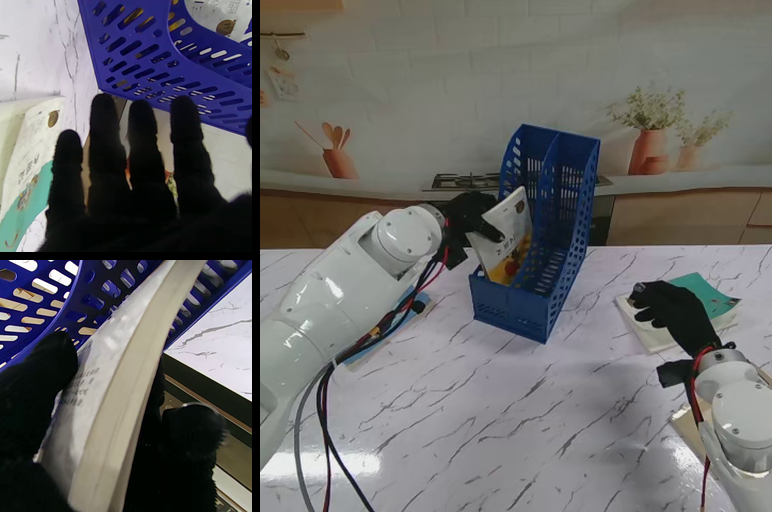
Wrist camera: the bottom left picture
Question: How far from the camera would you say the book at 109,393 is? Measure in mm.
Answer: Relative to the camera, the book at 109,393 sits at a depth of 65 mm.

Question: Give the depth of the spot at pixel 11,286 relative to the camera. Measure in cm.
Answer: Relative to the camera, the spot at pixel 11,286 sits at a depth of 18.4 cm.

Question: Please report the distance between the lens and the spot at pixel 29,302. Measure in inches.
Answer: The spot at pixel 29,302 is at a depth of 8.6 in.

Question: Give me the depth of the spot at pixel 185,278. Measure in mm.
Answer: Seen from the camera, the spot at pixel 185,278 lies at a depth of 85 mm.

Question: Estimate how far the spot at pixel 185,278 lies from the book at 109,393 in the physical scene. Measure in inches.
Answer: The book at 109,393 and the spot at pixel 185,278 are 2.3 in apart.

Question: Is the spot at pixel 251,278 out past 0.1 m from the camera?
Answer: yes

